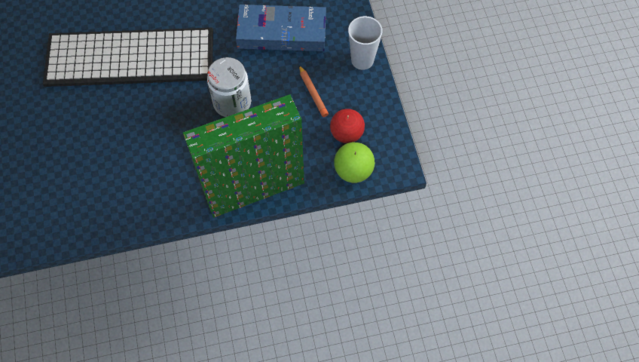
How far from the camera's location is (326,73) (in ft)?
5.282

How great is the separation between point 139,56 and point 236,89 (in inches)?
10.87

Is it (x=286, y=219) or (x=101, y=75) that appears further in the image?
(x=286, y=219)

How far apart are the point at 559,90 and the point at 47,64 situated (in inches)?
58.68

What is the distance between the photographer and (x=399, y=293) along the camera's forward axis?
6.660ft

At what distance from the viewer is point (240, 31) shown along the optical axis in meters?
1.610

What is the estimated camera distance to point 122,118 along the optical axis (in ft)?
5.130

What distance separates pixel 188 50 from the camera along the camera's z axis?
161.3cm

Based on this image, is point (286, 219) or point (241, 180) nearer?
point (241, 180)

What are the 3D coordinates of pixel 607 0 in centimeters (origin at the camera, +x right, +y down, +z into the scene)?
(93.9, -58.8, 243.3)

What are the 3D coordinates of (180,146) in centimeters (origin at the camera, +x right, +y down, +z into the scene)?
(-28.6, -7.1, 153.7)

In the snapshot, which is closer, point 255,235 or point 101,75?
point 101,75

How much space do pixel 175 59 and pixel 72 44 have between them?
0.227 metres

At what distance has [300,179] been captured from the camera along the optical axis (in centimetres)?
147.9

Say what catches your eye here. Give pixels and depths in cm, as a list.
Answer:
- box (281, 28): 161.3 cm
- jar (228, 87): 146.1 cm

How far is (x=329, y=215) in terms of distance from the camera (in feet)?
6.967

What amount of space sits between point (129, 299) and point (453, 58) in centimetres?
121.1

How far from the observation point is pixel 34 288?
2034 millimetres
